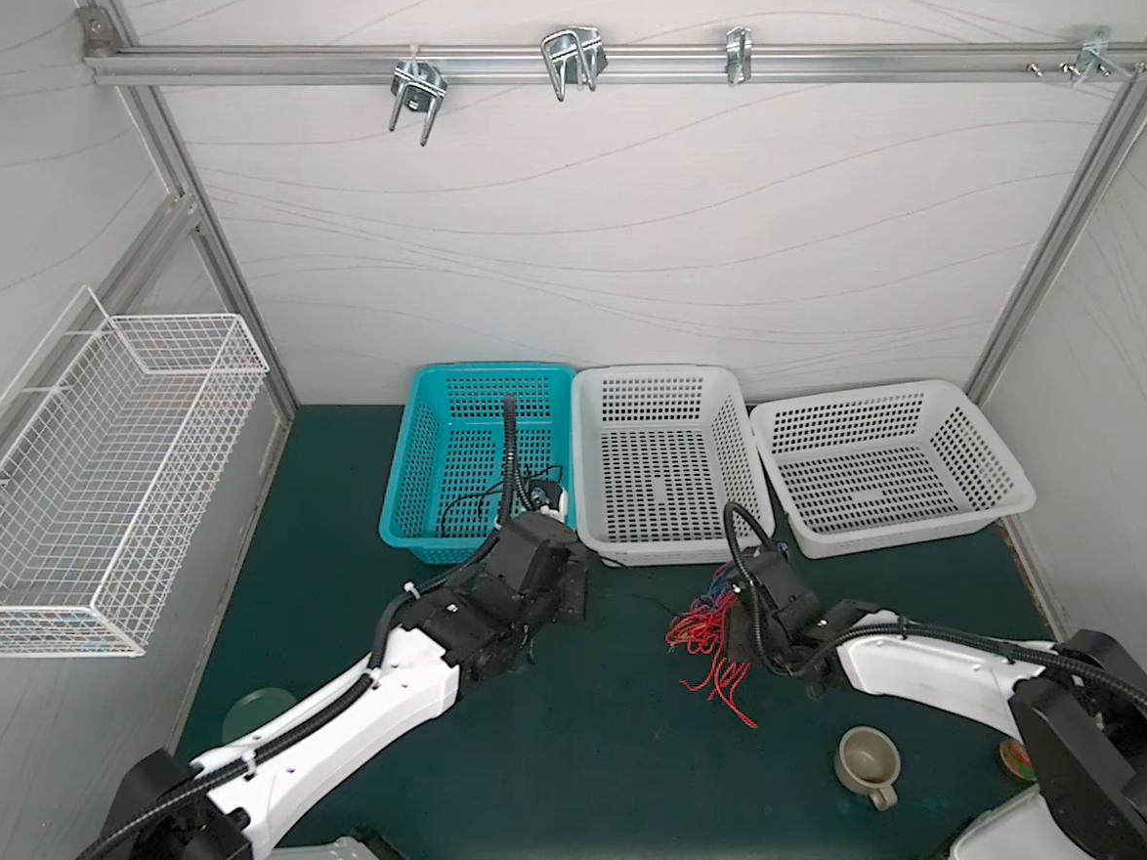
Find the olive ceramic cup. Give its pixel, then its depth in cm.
(868, 760), 85.6 cm
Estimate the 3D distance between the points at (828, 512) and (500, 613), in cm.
57.6
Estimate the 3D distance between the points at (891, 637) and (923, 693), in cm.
5.2
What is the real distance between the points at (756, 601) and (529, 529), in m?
0.26
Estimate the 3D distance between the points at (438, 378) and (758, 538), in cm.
59.8
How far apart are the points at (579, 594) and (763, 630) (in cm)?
19.1
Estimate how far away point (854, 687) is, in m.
0.66
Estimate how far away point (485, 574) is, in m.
0.62
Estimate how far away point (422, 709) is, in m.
0.53
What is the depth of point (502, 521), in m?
0.62
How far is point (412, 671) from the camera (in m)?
0.53
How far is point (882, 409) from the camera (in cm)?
105.9
